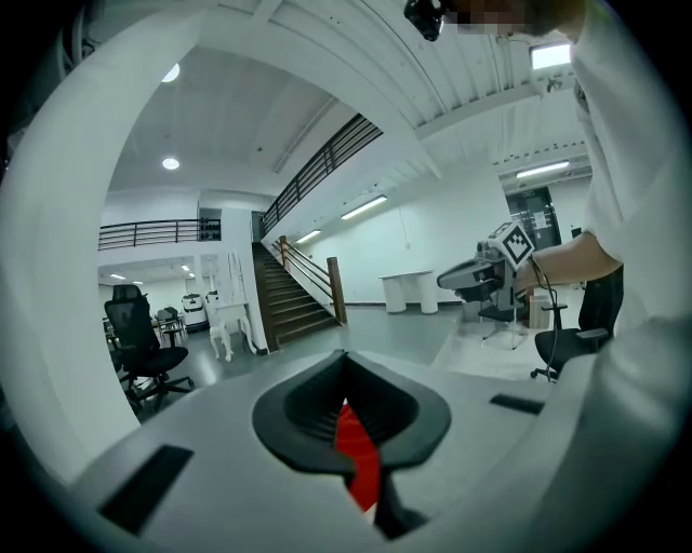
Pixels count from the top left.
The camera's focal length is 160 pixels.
Q: Between the spot at 374,292 and the spot at 463,169, what's closest to the camera? Tell me briefly.
A: Going with the spot at 463,169.
Q: What is the true 3D distance from the spot at 463,169 to the spot at 237,331? Answer in a sentence.
A: I get 5.49 m.
Q: Camera-to-spot at 297,238 range? Answer in a sentence.
A: The depth is 5.13 m.
Q: Which one's further back, the spot at 217,159 or the spot at 288,306? Answer in a sentence.
A: The spot at 217,159 is deeper.
Q: what is distance of the spot at 277,348 to the camera
Answer in a sentence.
A: The depth is 2.07 m.
Q: What is the depth value of the spot at 237,331? Tell me briefly.
A: Around 3.11 m.
Q: How far apart are the spot at 288,306 and the spot at 277,348 in real space, point to point? Tell me briefly.
A: approx 1.06 m
